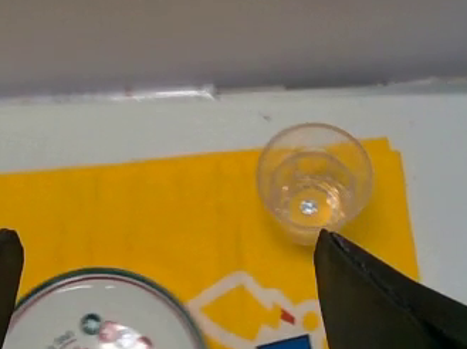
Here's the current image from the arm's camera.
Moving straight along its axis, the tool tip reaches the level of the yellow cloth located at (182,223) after 205 mm.
